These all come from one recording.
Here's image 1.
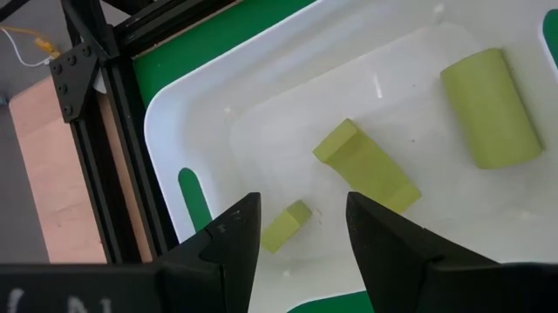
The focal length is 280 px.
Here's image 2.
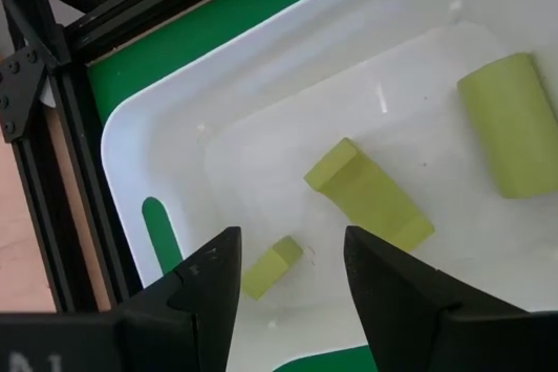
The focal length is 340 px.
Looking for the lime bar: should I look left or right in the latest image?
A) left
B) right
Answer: B)
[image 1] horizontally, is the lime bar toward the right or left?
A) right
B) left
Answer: A)
